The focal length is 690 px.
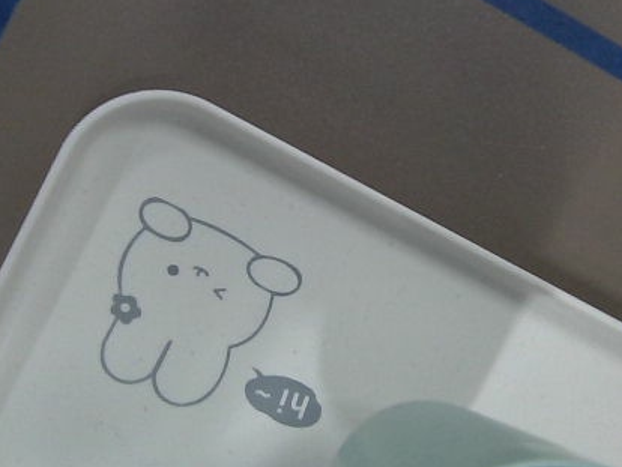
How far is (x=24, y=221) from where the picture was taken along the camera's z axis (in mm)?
226

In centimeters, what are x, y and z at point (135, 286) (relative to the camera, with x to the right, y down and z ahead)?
(-5.9, 1.8, 23.1)

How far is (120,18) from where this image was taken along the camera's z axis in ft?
0.72

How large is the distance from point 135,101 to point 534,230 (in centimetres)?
14.3

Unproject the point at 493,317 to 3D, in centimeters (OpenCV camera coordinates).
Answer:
(6.3, 2.9, 24.6)

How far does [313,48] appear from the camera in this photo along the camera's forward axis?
22.8cm

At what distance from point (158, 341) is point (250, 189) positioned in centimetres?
6.1

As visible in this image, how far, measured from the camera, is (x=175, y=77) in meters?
0.22

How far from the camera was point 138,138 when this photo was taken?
0.22 metres

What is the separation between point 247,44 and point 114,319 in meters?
0.10

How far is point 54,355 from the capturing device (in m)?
0.23

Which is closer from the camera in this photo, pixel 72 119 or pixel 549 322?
pixel 72 119

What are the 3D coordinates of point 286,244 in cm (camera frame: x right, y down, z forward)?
(-0.8, 0.4, 23.4)

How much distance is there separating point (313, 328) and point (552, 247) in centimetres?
8.9

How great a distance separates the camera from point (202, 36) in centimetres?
22.3

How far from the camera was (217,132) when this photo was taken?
225mm

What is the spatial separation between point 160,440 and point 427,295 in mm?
106

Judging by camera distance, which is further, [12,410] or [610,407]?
[610,407]

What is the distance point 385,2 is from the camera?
22.8 cm

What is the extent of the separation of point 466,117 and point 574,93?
0.04 metres

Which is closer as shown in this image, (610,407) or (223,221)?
(223,221)
